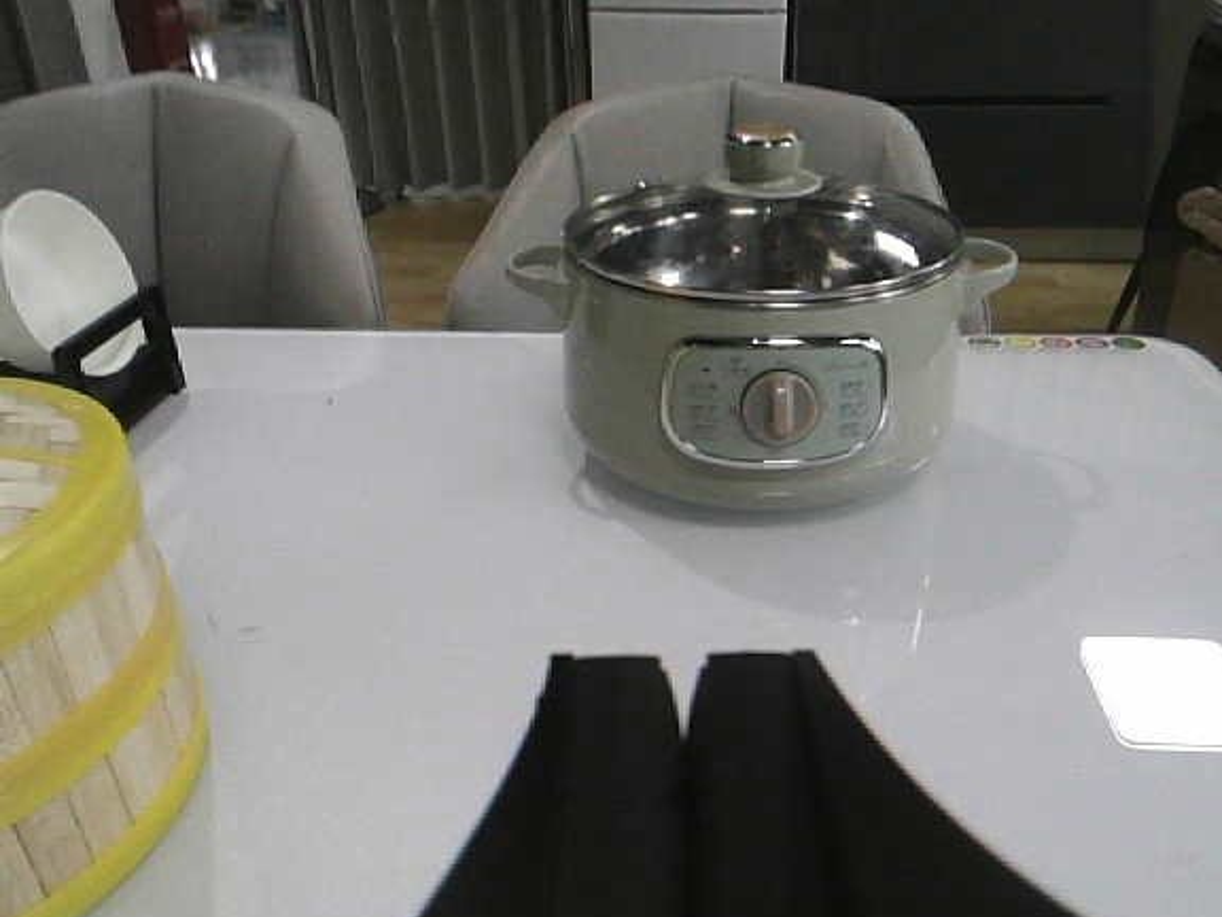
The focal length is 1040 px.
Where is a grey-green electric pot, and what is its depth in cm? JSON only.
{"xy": [760, 313], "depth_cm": 52.5}
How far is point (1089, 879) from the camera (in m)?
0.382
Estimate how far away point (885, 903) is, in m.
0.074
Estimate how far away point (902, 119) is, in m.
0.949
